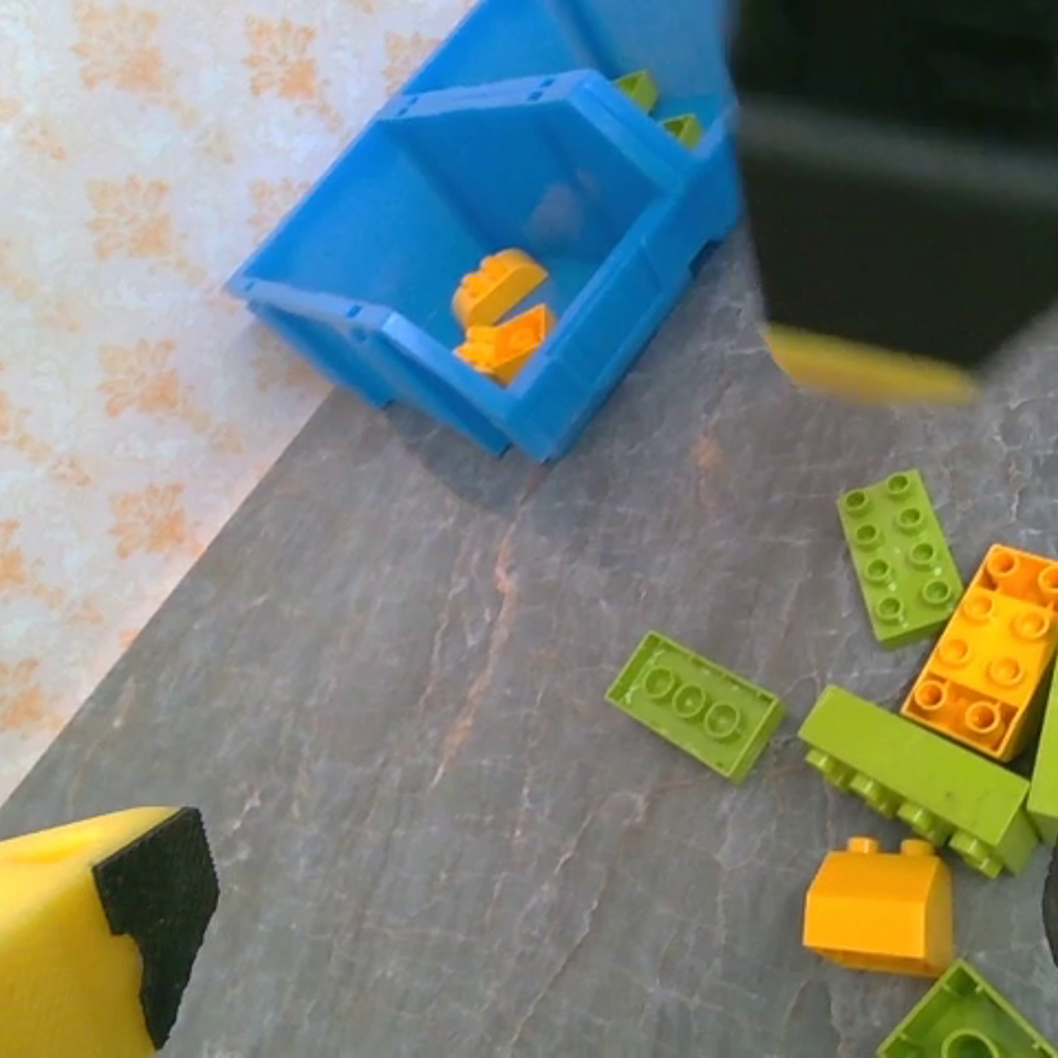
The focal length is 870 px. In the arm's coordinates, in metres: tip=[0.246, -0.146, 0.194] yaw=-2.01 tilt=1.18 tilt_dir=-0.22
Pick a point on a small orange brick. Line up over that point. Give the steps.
Small orange brick: pixel (880, 907)
Going straight down, the gripper lands: below the image
Gap right in the image ≈ -0.011 m
Gap up in the image ≈ 0.033 m
Image right, in the arm's axes = (cos(yaw), sin(yaw)) = (cos(-2.01), sin(-2.01)) = (-0.425, -0.905)
Image up, in the arm's axes = (-sin(yaw), cos(yaw)) = (0.905, -0.425)
Move = gap right × image right + gap up × image up = -0.011 × (-0.425, -0.905) + 0.033 × (0.905, -0.425) = (0.035, -0.004) m
New position = tip + move = (0.246, -0.146) + (0.035, -0.004) = (0.281, -0.150) m
Length of the move = √(0.035² + (-0.004)²) = 0.035 m
Lined up already (within 0.02 m)? 0.035 ≥ 0.02, so no
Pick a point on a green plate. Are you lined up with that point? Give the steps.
Green plate: pixel (695, 704)
Going straight down, the gripper lands: below the image
Gap right in the image ≈ -0.070 m
Gap up in the image ≈ 0.116 m
Image right, in the arm's axes = (cos(yaw), sin(yaw)) = (cos(-2.01), sin(-2.01)) = (-0.425, -0.905)
Image up, in the arm's axes = (-sin(yaw), cos(yaw)) = (0.905, -0.425)
Move = gap right × image right + gap up × image up = -0.070 × (-0.425, -0.905) + 0.116 × (0.905, -0.425) = (0.135, 0.014) m
New position = tip + move = (0.246, -0.146) + (0.135, 0.014) = (0.381, -0.132) m
Length of the move = √(0.135² + 0.014²) = 0.136 m
Lined up (within 0.02 m)? 0.136 ≥ 0.02, so no
